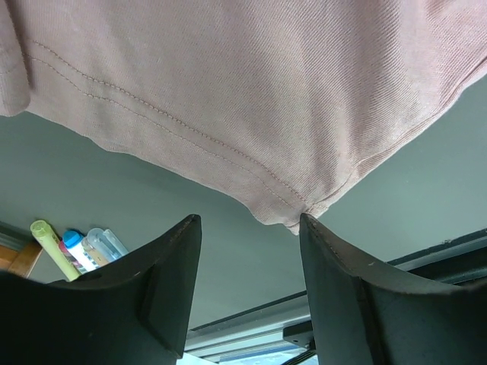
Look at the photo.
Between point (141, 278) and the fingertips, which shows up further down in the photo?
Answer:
point (141, 278)
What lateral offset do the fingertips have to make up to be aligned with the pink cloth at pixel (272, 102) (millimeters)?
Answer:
right 9
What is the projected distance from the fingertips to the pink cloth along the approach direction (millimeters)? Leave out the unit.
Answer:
17
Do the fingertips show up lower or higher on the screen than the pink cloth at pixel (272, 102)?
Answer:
lower
